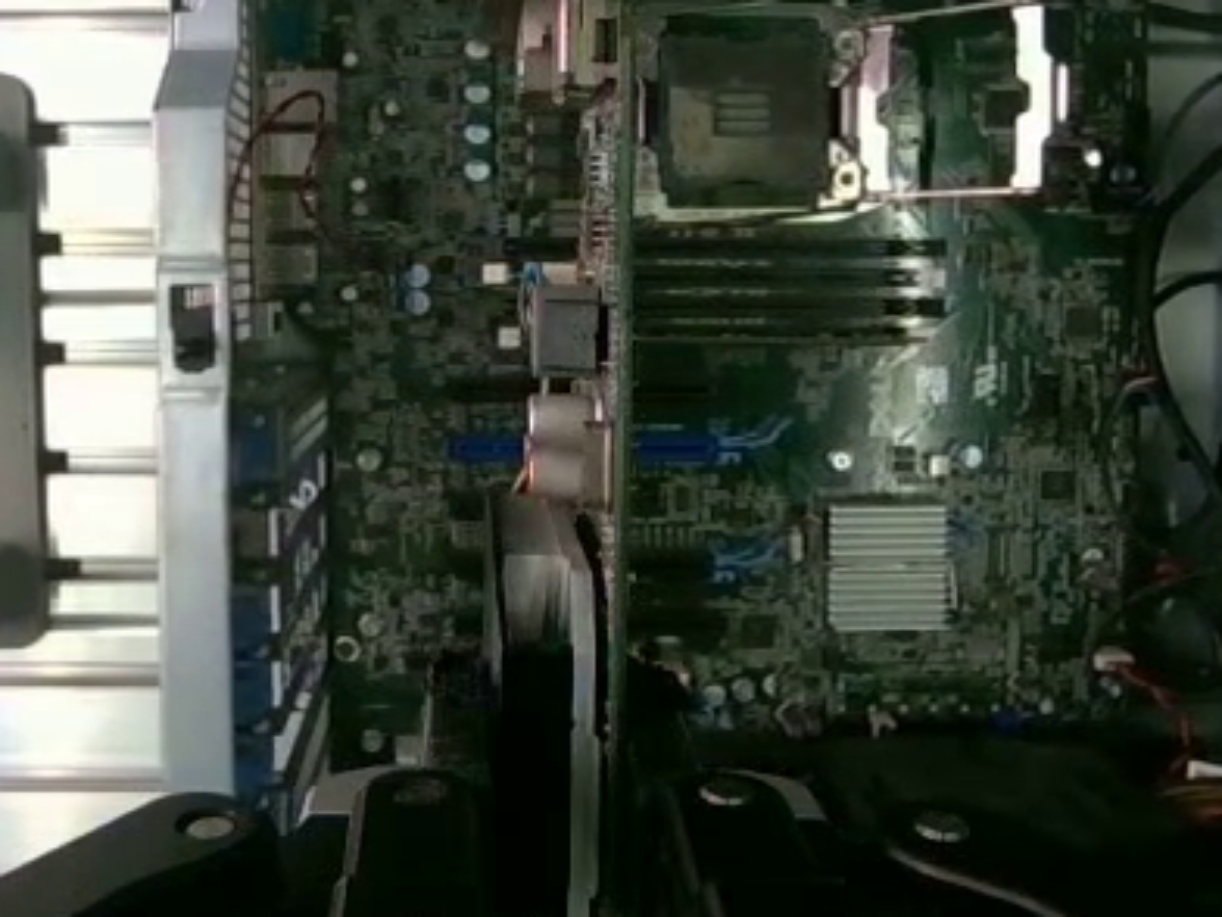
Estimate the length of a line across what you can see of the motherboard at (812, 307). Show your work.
True size ≈ 29.9 cm
Opposite edges: (266, 320), (1127, 300)
Size in pixels = √((1127 − 266)² + (320 − 300)²) = 861 px
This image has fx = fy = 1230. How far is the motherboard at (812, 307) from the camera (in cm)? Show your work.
Distance from the camera = focal length × true size / size in pixels = 1230 × 29.9 / 861 = 42.7 cm
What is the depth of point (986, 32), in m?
0.42
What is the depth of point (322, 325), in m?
0.42
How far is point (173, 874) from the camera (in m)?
0.09
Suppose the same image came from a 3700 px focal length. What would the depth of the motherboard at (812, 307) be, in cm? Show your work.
Distance from the camera = focal length × true size / size in pixels = 3700 × 29.9 / 861 = 128.5 cm
